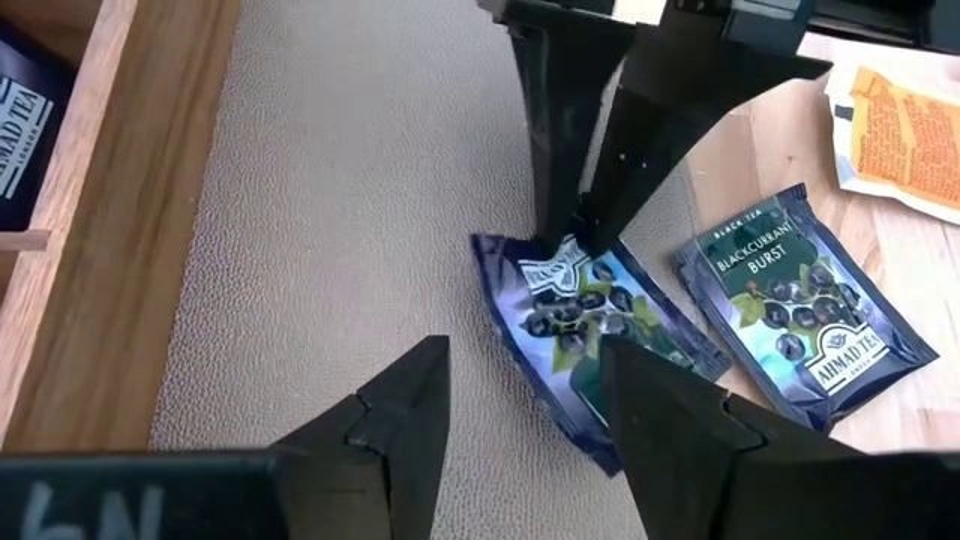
sideways alignment to the packet at column 585, row 321: 2.2 cm to the right
TCP to the packet at column 585, row 321 along tool axis: 4.5 cm
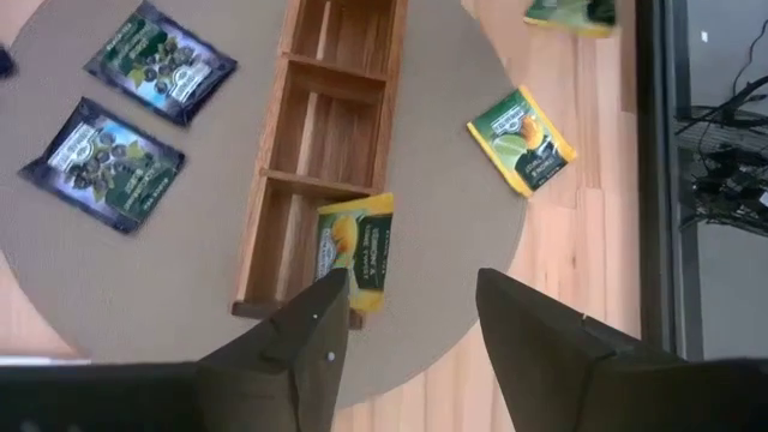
sideways alignment to the yellow packet at column 357, row 250: 2.6 cm to the left
TCP to the yellow packet at column 357, row 250 along tool axis: 11.2 cm
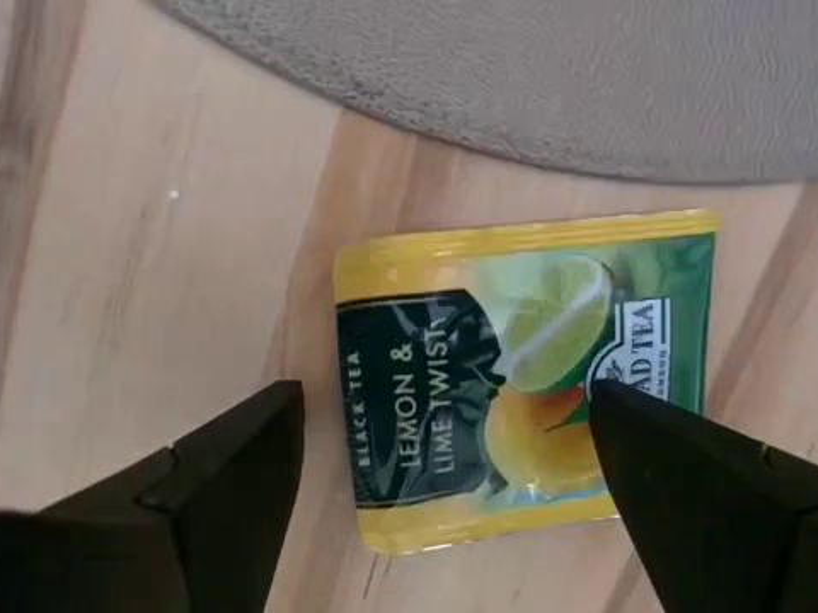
sideways alignment to the yellow-green tea packet at column 515, row 375: 1.1 cm to the right
